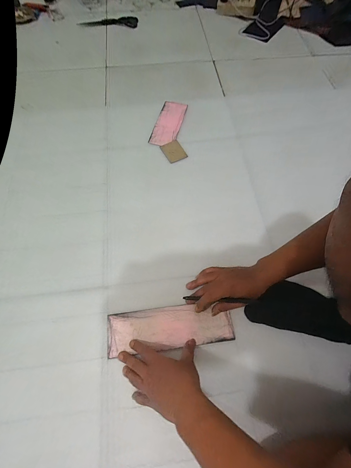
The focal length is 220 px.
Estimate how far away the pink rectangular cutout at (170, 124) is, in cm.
66.3
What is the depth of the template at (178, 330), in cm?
44.2
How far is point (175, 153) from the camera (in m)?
0.62
